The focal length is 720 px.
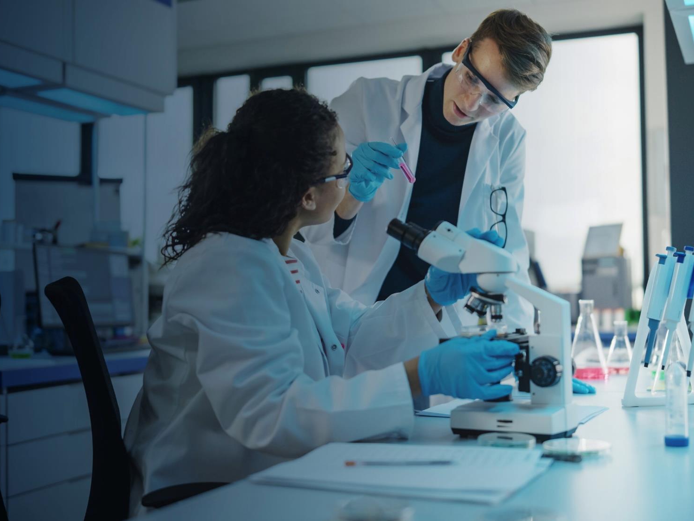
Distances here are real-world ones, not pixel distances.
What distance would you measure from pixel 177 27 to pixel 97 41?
6.94ft

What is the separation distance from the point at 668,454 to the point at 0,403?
210cm

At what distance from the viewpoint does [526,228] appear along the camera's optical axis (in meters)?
4.33

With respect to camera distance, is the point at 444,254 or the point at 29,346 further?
the point at 29,346

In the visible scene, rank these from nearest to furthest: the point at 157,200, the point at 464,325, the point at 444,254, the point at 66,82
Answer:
the point at 444,254 → the point at 464,325 → the point at 66,82 → the point at 157,200

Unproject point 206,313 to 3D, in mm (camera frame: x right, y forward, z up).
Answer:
(-210, 1093, -80)

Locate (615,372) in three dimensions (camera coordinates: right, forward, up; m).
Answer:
(0.80, 2.09, -0.33)

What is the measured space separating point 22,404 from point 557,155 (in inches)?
127

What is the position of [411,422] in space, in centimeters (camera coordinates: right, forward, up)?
(10, 106, -24)

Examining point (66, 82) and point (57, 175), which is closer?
point (66, 82)

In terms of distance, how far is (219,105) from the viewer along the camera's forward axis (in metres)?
5.69

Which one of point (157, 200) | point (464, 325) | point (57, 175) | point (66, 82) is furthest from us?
point (157, 200)

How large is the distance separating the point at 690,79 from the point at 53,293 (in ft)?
12.3

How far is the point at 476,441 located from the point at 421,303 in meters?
0.50

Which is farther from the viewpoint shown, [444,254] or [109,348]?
[109,348]

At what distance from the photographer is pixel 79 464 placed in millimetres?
2666

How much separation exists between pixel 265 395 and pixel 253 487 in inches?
8.1

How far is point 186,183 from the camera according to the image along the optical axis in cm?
140

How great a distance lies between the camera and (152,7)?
11.3 ft

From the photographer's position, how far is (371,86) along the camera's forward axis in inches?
93.6

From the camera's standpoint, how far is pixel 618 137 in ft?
14.0

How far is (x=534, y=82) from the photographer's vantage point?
194 cm

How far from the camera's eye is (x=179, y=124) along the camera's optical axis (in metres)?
5.76
